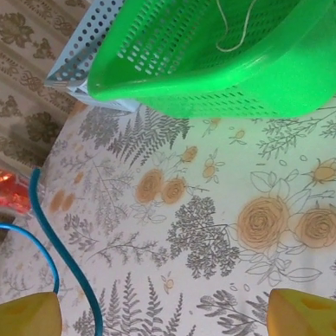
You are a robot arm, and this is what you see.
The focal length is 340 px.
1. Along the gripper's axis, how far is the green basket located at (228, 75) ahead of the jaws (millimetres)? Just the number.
119
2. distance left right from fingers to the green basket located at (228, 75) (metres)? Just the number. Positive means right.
0.036
